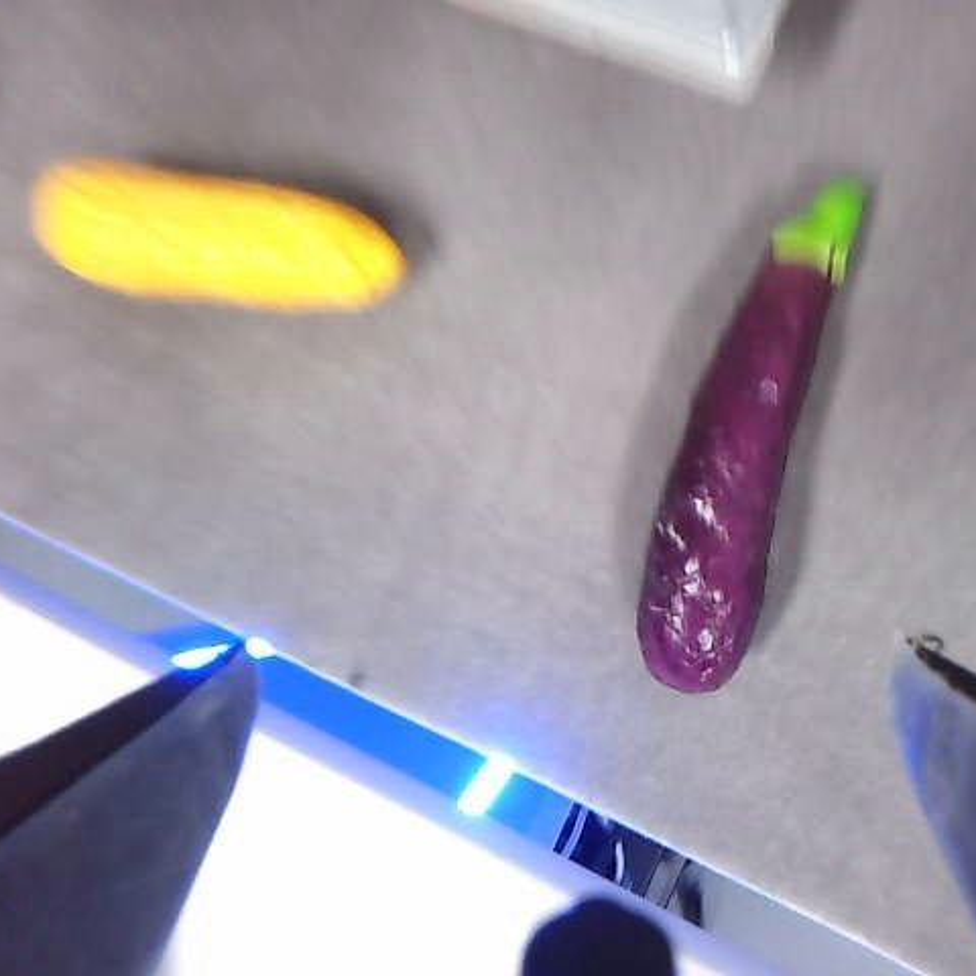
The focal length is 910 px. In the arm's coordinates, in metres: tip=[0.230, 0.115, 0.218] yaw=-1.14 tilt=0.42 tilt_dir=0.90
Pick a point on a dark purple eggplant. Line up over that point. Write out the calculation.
Dark purple eggplant: at (730, 476)
Going straight down, the gripper lands at: (691, 580)
Offset right in the picture ≈ 0.012 m
Offset up in the picture ≈ 0.033 m
Picture right, in the arm's axes = (cos(yaw), sin(yaw)) = (cos(-1.14), sin(-1.14)) = (0.418, -0.909)
Picture up, in the arm's axes = (-sin(yaw), cos(yaw)) = (0.909, 0.418)
Move = offset right × picture right + offset up × picture up = 0.012 × (0.418, -0.909) + 0.033 × (0.909, 0.418) = (0.035, 0.003) m
Target = tip + move = (0.230, 0.115) + (0.035, 0.003) = (0.265, 0.118) m
Length of the move = √(0.035² + 0.003²) = 0.035 m
Lined up before the move (within 0.02 m)? 0.035 ≥ 0.02, so no
